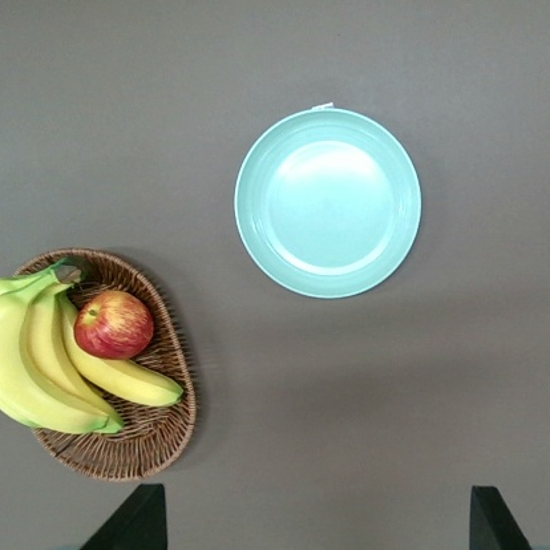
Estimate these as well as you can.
Input: is the red-yellow apple close enough for the fingertips if they can only reach 190 millimeters?
Output: no
Input: is the mint-green plate at (328, 201) within 930 millimeters of the gripper fingertips, measured straight-line?
Output: yes
